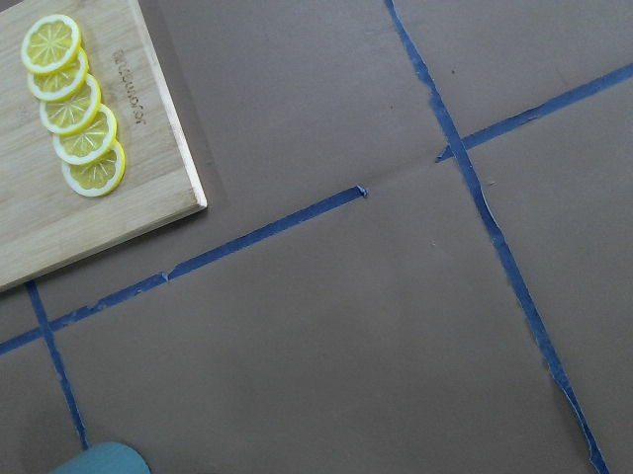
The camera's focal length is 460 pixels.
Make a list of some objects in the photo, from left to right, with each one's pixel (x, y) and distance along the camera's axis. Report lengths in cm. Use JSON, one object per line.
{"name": "wooden cutting board", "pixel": [45, 226], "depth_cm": 40.5}
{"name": "yellow lemon slice", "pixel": [52, 41], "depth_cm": 40.3}
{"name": "yellow lemon slice", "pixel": [57, 86], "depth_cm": 39.9}
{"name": "yellow lemon slice", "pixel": [70, 116], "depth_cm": 39.6}
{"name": "yellow lemon slice", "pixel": [84, 147], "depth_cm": 39.2}
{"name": "yellow lemon slice", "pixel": [100, 177], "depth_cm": 39.5}

